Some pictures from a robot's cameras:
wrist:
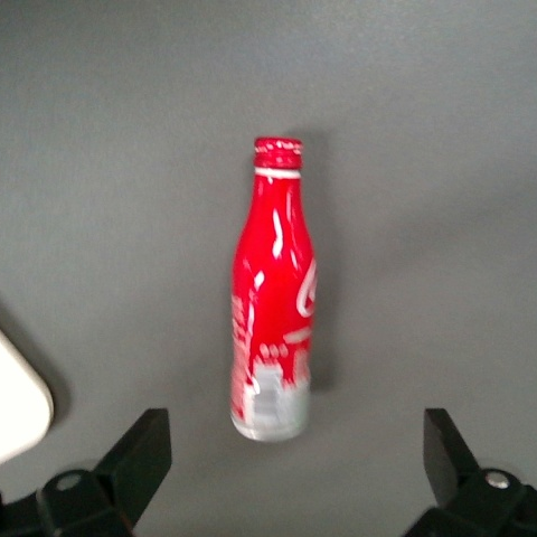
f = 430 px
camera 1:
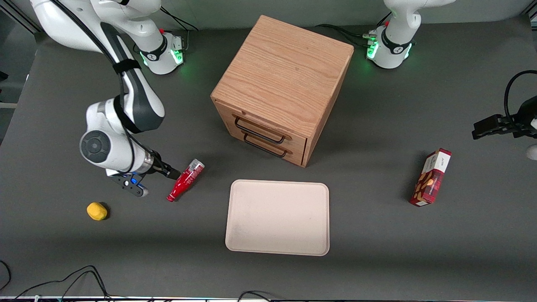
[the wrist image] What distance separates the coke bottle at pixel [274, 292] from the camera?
It's about 0.232 m away.

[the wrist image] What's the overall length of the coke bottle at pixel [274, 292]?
It's 0.177 m long.

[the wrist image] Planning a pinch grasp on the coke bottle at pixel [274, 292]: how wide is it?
The coke bottle at pixel [274, 292]: about 0.047 m.

